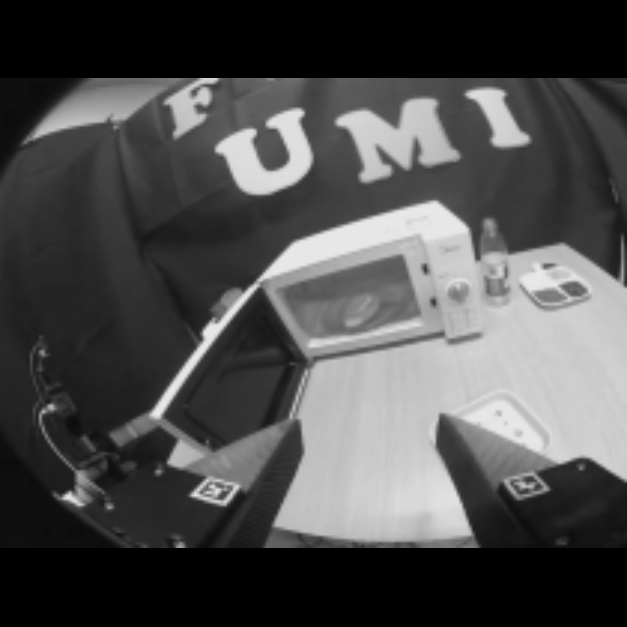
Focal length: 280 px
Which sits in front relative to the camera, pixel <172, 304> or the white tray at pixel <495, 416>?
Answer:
the white tray at pixel <495, 416>
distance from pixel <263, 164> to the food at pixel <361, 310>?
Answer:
24.2 inches
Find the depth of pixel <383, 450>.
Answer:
14.0 inches
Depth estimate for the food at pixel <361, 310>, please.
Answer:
24.6 inches
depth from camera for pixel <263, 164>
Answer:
28.7 inches
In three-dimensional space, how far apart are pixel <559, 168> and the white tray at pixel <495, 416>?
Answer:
35.5 inches
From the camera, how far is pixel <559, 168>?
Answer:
17.8 inches
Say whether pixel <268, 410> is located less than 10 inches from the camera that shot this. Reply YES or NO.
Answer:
NO
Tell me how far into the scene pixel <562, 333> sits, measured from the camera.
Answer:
13.4 inches
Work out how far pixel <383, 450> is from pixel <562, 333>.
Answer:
16.4 inches
